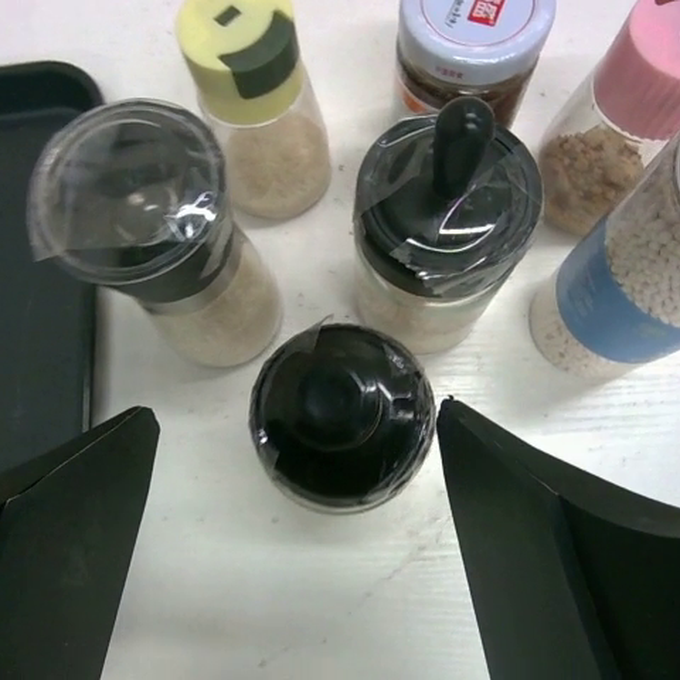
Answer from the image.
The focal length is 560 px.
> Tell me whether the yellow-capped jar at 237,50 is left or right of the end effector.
left
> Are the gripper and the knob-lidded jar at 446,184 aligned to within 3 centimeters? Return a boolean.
false
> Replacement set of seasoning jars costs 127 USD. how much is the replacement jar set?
127 USD
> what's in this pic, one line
A gripper's view looking down on a group of lidded jars and bottles on a white surface, with a dark tray at the left.
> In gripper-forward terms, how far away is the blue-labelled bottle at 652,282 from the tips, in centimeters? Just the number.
4.5
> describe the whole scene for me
Several jars and bottles with different coloured lids stand on a white surface, most of them holding pale or brown contents. Two dark gripper fingers reach in from the bottom corners, on either side of a black-lidded container. Part of a dark tray shows along the left edge.
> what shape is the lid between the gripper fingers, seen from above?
round
